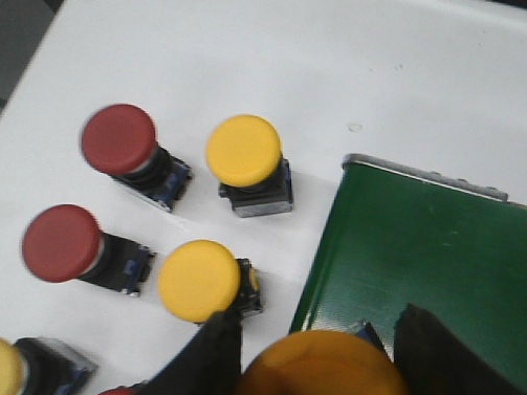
For the yellow button at (199, 275) to get to the red button at (118, 138), it must be dragged across the image to the left.
In image terms, the vertical direction the yellow button at (199, 275) must move to reach the red button at (118, 138) is up.
